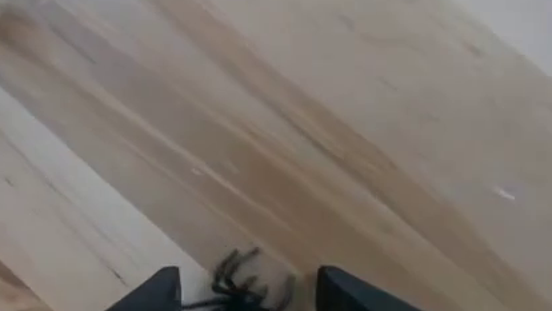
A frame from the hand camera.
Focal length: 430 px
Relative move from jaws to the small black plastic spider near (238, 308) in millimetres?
4 millimeters left, 12 millimeters down and 7 millimeters forward
